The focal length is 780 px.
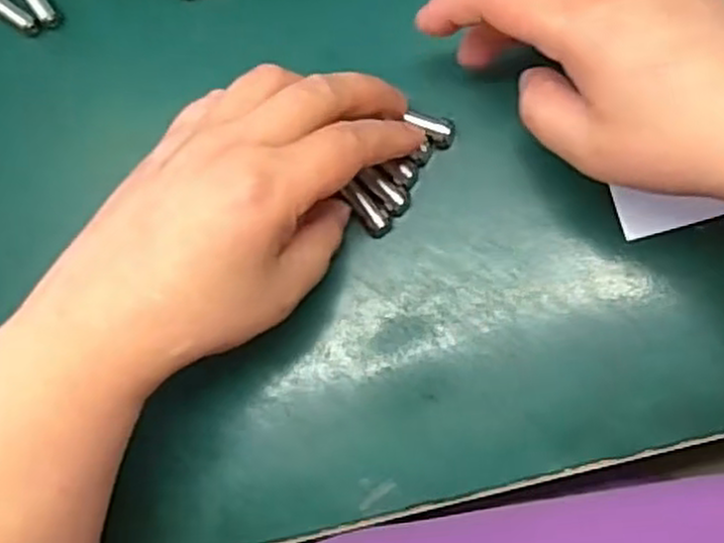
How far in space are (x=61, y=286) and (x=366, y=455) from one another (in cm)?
12.9

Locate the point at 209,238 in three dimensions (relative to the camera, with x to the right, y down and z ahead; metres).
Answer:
(-0.048, -0.011, 0.262)

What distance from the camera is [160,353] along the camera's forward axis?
0.866 ft

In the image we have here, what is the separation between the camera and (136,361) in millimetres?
262

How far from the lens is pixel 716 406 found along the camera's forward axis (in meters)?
0.295

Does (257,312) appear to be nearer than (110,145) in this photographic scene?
Yes

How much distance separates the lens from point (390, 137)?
0.971 feet

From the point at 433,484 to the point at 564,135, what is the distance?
0.476 feet

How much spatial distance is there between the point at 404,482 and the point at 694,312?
0.135 m

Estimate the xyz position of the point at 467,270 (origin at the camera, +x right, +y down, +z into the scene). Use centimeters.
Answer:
(4.4, 0.0, 32.0)

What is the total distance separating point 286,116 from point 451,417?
0.133 meters

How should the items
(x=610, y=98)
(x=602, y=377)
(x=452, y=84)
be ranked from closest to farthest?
1. (x=610, y=98)
2. (x=602, y=377)
3. (x=452, y=84)

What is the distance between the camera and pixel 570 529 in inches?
10.41

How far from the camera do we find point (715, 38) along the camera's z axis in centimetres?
22.3

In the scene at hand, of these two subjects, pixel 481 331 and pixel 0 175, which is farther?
pixel 0 175

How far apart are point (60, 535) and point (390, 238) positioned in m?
0.158

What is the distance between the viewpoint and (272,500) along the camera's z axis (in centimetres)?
32.2

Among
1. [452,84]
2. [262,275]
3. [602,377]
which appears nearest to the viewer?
[262,275]

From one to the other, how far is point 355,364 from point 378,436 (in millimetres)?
30

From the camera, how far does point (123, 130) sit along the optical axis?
357 millimetres

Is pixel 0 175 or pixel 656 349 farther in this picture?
pixel 0 175

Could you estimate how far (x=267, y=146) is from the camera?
27.2 cm

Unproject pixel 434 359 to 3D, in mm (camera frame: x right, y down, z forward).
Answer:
(30, 36, 316)
